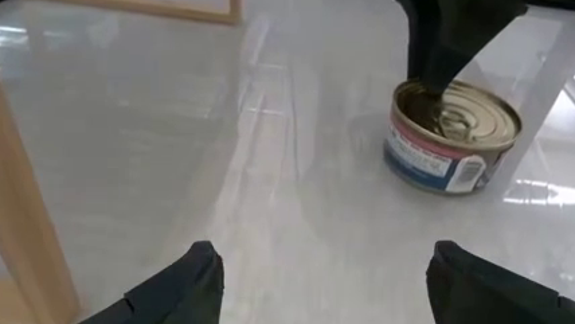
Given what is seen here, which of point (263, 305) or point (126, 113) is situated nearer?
point (263, 305)

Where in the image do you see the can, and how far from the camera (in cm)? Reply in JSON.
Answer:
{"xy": [456, 137], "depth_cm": 26.1}

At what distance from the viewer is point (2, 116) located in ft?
0.456

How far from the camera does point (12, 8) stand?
45.2 cm

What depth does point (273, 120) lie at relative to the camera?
0.339 m

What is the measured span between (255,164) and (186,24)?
23.0cm

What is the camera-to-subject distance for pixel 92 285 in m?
0.213

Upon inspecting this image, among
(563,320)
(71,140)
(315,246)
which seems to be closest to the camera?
(563,320)

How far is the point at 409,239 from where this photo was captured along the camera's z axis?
25.4cm

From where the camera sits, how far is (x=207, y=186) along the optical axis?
276 mm

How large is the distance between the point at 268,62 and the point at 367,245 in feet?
0.732

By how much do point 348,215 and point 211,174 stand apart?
0.305ft

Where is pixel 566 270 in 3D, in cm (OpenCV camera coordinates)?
(15.6, 6.1, 24.0)

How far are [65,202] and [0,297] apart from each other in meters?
0.071

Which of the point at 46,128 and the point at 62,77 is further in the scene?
the point at 62,77

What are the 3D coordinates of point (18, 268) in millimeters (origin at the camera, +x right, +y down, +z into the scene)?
(-107, 42, 169)

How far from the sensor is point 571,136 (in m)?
0.356

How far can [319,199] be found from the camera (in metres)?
0.273
